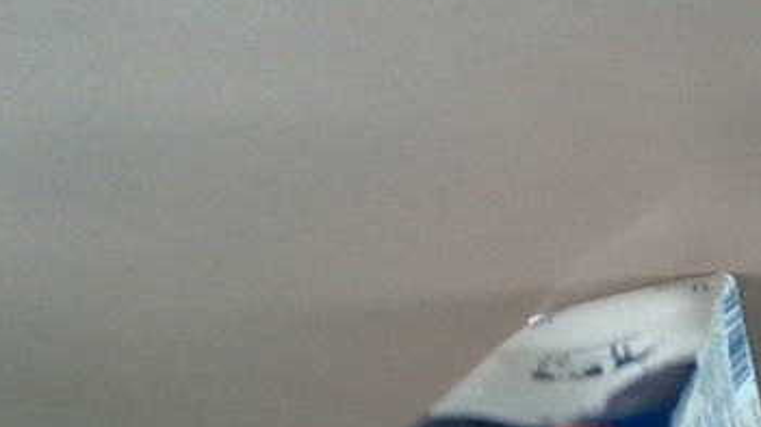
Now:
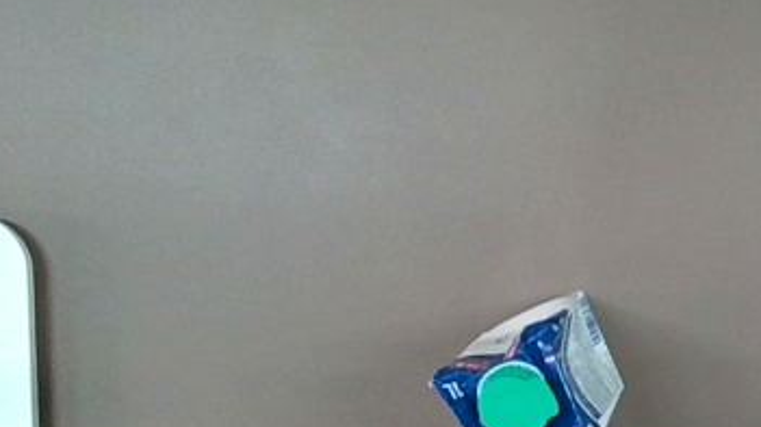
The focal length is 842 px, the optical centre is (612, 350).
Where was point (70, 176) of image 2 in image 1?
out of view
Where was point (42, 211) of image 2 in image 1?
out of view
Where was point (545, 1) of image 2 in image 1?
out of view
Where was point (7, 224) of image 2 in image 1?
out of view
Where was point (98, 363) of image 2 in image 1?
out of view
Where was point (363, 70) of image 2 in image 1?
out of view
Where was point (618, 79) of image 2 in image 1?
out of view
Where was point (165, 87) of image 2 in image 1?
out of view
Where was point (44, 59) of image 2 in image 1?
out of view
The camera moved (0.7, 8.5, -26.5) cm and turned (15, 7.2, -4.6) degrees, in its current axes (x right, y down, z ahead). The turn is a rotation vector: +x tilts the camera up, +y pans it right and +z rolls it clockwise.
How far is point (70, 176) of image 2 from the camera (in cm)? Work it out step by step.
Same point in image 1: out of view, so can't triangulate
Depth by eye ≈ 54.4 cm
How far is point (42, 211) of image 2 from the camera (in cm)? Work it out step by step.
Same point in image 1: out of view, so can't triangulate
Depth by eye ≈ 54.7 cm
